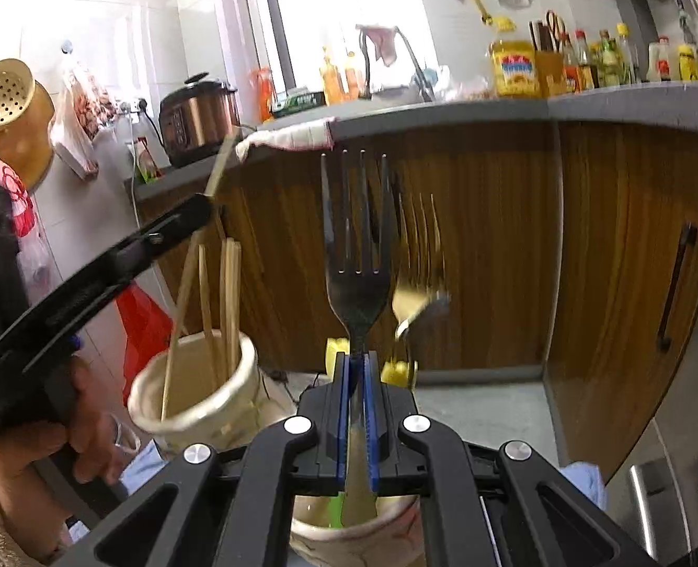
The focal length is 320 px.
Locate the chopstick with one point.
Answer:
[180, 319]

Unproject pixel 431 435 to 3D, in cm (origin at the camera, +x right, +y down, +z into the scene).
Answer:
(2.1, 3.9, 7.5)

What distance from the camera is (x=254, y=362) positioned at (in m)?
0.156

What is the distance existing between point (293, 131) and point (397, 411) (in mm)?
678

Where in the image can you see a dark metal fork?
(357, 256)

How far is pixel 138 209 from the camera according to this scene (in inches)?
34.26

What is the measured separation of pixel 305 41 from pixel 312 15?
13.7 centimetres

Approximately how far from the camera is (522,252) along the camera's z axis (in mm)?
665

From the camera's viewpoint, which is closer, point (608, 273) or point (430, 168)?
point (608, 273)

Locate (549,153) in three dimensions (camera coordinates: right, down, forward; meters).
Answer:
(0.425, -0.276, 0.546)

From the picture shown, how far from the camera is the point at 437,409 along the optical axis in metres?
0.862

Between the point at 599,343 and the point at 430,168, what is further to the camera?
the point at 430,168

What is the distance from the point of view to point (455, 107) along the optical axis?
0.540 metres

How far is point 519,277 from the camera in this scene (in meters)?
0.694

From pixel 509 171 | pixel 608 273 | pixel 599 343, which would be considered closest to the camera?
pixel 608 273

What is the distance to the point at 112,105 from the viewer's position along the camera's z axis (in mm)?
622

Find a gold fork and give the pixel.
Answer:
(418, 277)

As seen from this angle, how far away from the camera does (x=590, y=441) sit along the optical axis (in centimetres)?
41.7

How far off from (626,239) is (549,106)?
1.044 ft

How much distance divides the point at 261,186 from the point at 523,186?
61.1 cm
